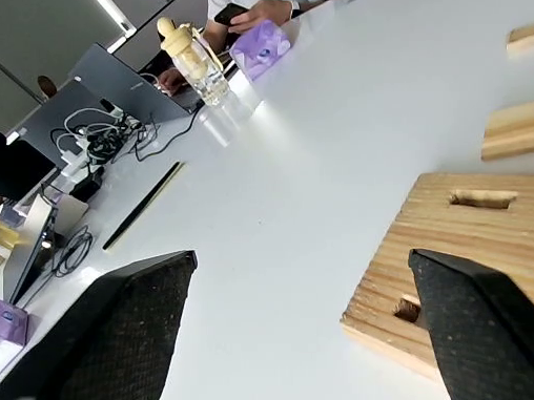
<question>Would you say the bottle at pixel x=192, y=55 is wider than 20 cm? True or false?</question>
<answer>false</answer>
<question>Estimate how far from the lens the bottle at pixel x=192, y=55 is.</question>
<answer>69.9 cm</answer>
